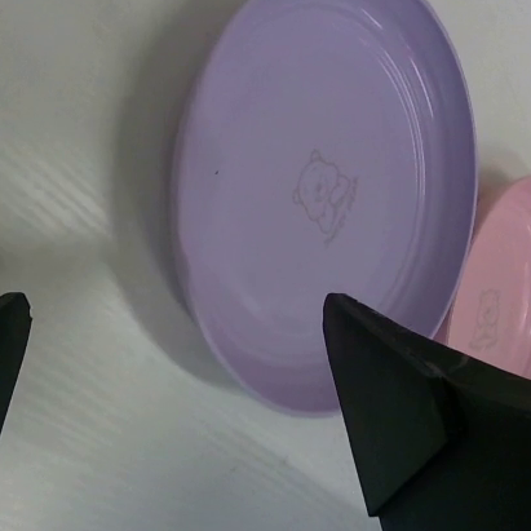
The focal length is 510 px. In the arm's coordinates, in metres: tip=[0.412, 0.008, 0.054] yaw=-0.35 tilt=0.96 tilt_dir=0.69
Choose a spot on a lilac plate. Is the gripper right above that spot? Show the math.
Lilac plate: pixel (326, 176)
Going straight down, the gripper lands at: (113, 283)
Error right in the image: about 0.108 m
Error up in the image: about 0.040 m
Image right, in the arm's axes = (cos(yaw), sin(yaw)) = (cos(-0.35), sin(-0.35)) = (0.939, -0.343)
Image up, in the arm's axes = (-sin(yaw), cos(yaw)) = (0.343, 0.939)
Move = error right * image right + error up * image up = 0.108 * (0.939, -0.343) + 0.040 * (0.343, 0.939) = (0.115, 0.001) m
Goal = tip + move = (0.412, 0.008) + (0.115, 0.001) = (0.527, 0.009) m
Distance to move = sqrt(0.115^2 + 0.001^2) = 0.115 m
Lined up (within 0.02 m)? 0.115 >= 0.02, so no
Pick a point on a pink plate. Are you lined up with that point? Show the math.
Pink plate: pixel (513, 315)
Going straight down, the gripper lands at: (113, 283)
Error right in the image: about 0.323 m
Error up in the image: about -0.060 m
Image right, in the arm's axes = (cos(yaw), sin(yaw)) = (cos(-0.35), sin(-0.35)) = (0.939, -0.343)
Image up, in the arm's axes = (-sin(yaw), cos(yaw)) = (0.343, 0.939)
Move = error right * image right + error up * image up = 0.323 * (0.939, -0.343) + (-0.060) * (0.343, 0.939) = (0.283, -0.167) m
Goal = tip + move = (0.412, 0.008) + (0.283, -0.167) = (0.695, -0.159) m
Distance to move = sqrt(0.283^2 + (-0.167)^2) = 0.329 m
Lined up (within 0.02 m)? 0.329 >= 0.02, so no
